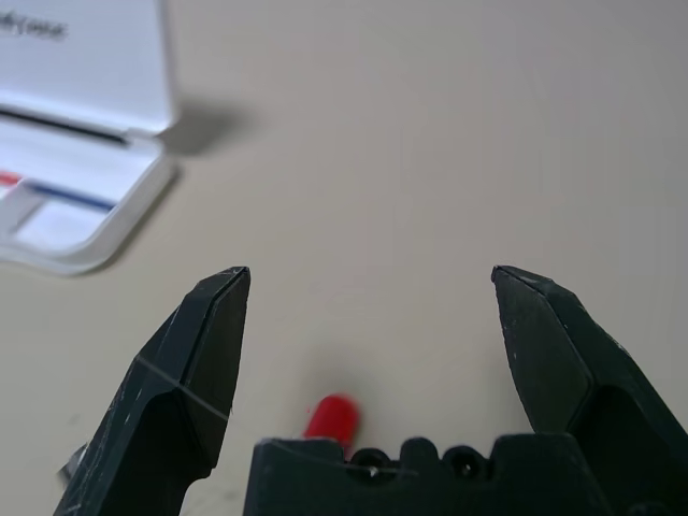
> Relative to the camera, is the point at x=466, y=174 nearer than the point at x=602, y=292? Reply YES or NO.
NO
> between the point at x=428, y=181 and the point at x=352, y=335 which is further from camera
I'd go with the point at x=428, y=181.
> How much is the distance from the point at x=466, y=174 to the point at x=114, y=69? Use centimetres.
About 20.5 cm apart.
